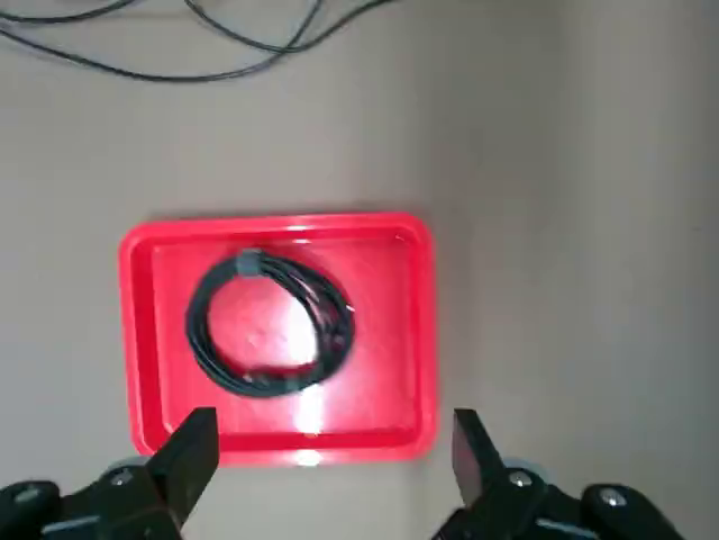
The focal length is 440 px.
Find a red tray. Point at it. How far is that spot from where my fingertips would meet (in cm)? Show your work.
Where the fingertips would meet: pixel (338, 417), depth ≈ 15.6 cm
Red tray: pixel (373, 413), depth ≈ 48.8 cm
Ahead = object depth − fingertip depth = 48.8 − 15.6 = 33.2 cm
Right of the fingertips ≈ 2.2 cm
Down from the fingertips ≈ 10.3 cm
Distance = √(ahead² + right² + down²) = √(33.2² + 2.2² + 10.3²) = 34.8 cm
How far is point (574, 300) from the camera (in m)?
0.485
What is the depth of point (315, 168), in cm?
47.8
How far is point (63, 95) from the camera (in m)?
0.473
